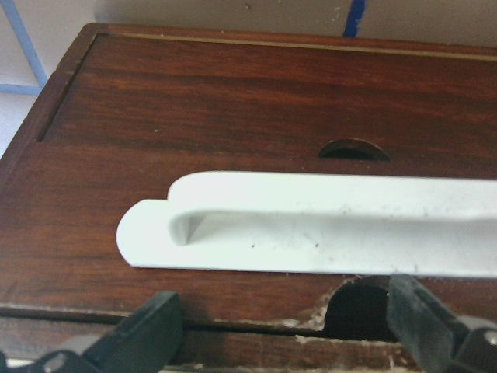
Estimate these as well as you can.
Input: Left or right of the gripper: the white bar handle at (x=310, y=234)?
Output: Right.
